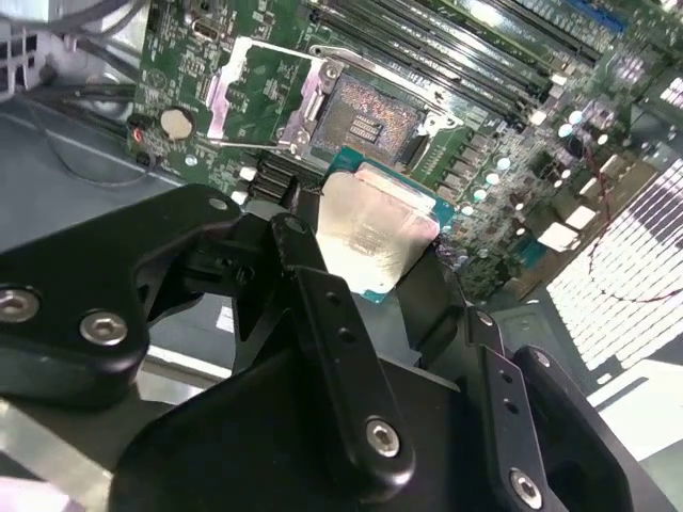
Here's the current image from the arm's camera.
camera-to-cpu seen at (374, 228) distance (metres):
0.145
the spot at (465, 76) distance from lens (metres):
0.253
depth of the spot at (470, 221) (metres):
0.316
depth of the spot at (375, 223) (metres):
0.143
